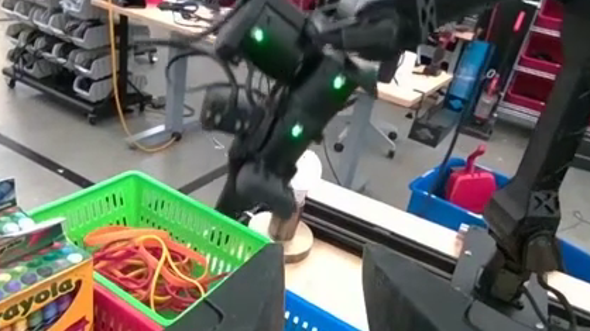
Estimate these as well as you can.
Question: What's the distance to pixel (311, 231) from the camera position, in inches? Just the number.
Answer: 28.2

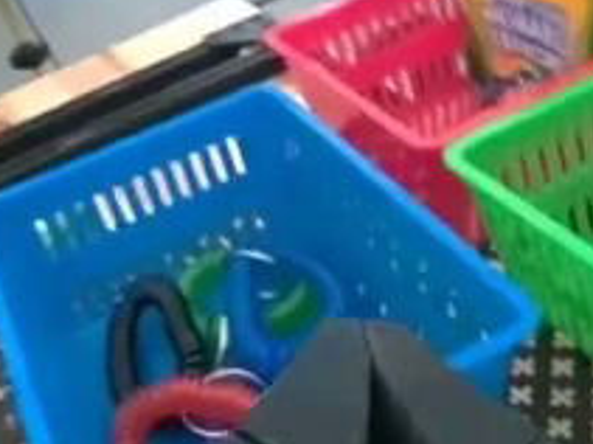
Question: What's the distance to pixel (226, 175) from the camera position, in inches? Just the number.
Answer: 12.7

